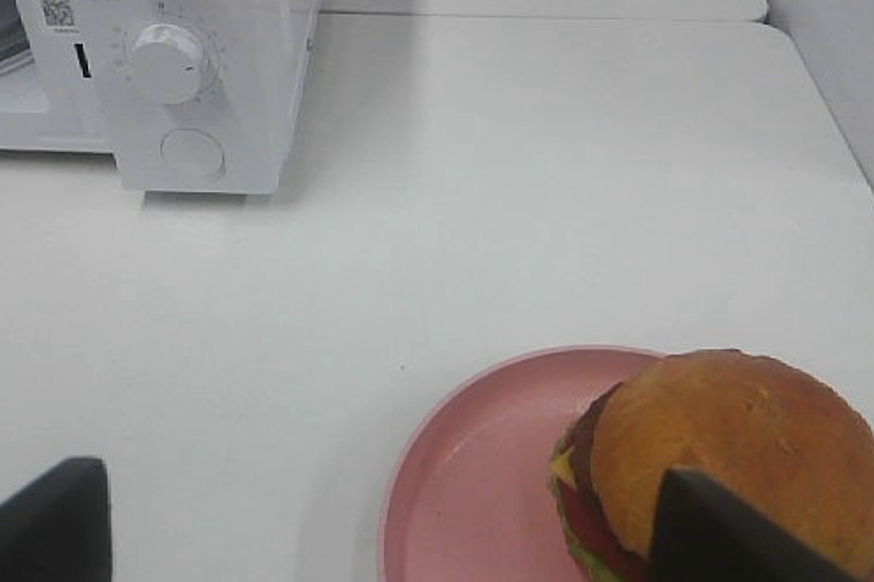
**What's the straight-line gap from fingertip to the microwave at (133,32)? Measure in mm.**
384

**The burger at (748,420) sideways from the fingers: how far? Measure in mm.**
right by 120

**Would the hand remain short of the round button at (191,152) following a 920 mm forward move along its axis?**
No.

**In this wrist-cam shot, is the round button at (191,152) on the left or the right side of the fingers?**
left

